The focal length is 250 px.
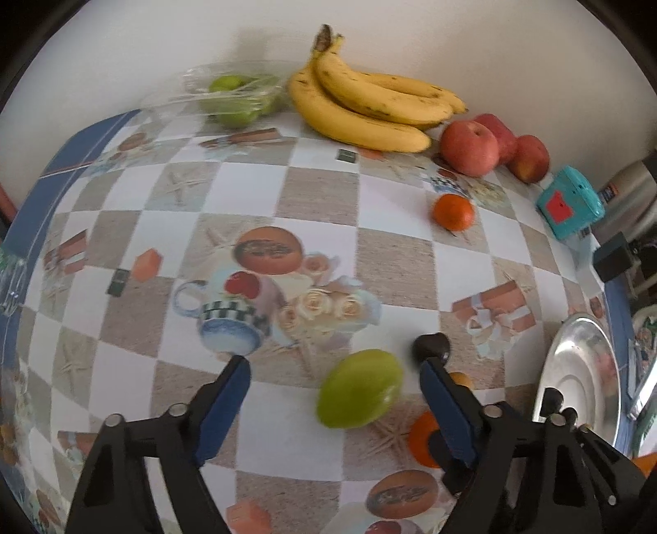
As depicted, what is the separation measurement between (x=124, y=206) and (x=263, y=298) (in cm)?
18.4

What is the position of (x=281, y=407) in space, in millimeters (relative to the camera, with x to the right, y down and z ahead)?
(-32, 74, 142)

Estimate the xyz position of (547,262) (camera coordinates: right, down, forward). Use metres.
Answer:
(0.262, -0.033, 0.223)

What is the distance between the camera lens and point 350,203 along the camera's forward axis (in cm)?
20.7

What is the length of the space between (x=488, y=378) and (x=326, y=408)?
13.4 centimetres

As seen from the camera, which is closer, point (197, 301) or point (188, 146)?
point (197, 301)

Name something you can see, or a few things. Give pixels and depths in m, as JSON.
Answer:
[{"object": "pear-like fruit", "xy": [359, 388], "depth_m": 0.121}, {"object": "smaller orange", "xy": [452, 212], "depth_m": 0.188}, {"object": "checked counter", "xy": [316, 164], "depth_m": 0.221}]

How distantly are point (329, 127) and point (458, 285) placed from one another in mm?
200

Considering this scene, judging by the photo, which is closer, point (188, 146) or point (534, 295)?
point (534, 295)

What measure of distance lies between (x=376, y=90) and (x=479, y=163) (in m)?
0.137

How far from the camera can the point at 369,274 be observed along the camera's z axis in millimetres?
184

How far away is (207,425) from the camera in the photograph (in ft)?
0.204

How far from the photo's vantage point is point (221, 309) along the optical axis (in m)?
0.161

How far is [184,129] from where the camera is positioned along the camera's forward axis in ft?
0.783

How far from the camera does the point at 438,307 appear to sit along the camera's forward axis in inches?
7.15

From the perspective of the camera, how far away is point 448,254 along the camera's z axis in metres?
0.202

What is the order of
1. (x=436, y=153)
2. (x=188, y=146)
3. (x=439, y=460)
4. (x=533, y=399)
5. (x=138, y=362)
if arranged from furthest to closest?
(x=436, y=153), (x=188, y=146), (x=533, y=399), (x=138, y=362), (x=439, y=460)

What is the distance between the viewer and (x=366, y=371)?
0.125 meters
